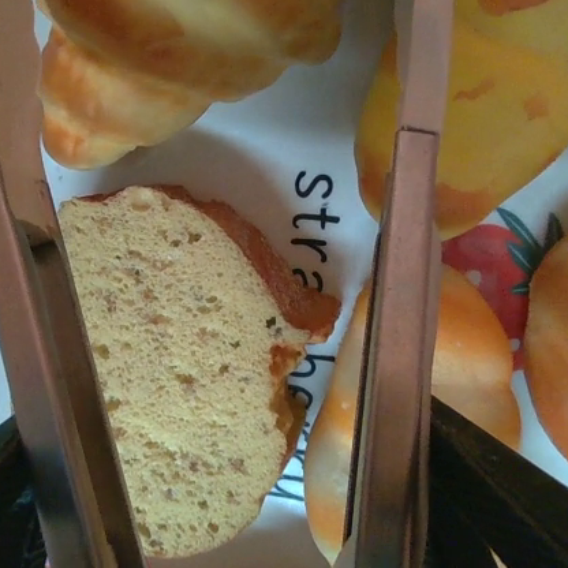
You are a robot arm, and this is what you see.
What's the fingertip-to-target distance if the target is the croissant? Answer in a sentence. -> Measured at the fingertips, my distance to the croissant is 3.3 inches.
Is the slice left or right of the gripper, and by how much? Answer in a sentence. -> In the left-right direction, the slice is displaced from the claw by 0.6 inches to the left.
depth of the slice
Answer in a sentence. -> The distance from the camera to the slice comes out to 5.9 inches.
